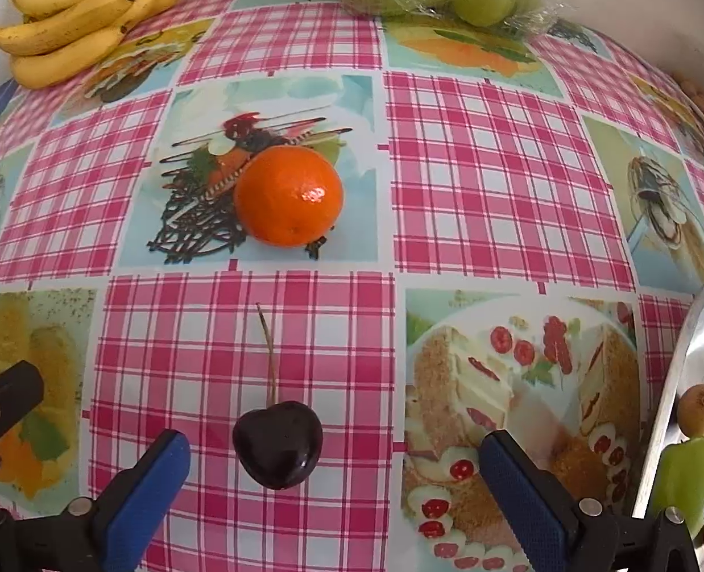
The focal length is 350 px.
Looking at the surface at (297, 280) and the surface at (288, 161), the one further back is the surface at (297, 280).
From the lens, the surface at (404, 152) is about 151 millimetres away.
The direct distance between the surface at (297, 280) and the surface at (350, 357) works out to 35 millimetres.
